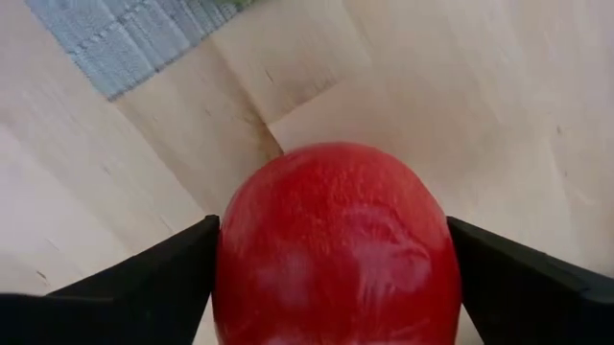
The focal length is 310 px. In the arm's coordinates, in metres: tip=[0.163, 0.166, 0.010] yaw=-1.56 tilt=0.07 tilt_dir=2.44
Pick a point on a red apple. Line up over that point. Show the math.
Red apple: at (335, 243)
Going straight down, the gripper lands at: (336, 227)
Error right in the picture ≈ -0.002 m
Error up in the picture ≈ 0.017 m (measured in the arm's xy plane; from this camera angle, the point appears below the landing spot)
Picture right, in the arm's axes = (cos(yaw), sin(yaw)) = (cos(-1.56), sin(-1.56)) = (0.011, -1.000)
Picture up, in the arm's axes = (-sin(yaw), cos(yaw)) = (1.000, 0.011)
Move = error right × picture right + error up × picture up = -0.002 × (0.011, -1.000) + 0.017 × (1.000, 0.011) = (0.017, 0.002) m
Target = tip + move = (0.163, 0.166) + (0.017, 0.002) = (0.180, 0.168) m
Length of the move = √(0.017² + 0.002²) = 0.017 m
Lined up already (within 0.02 m)? 0.017 < 0.02, so yes
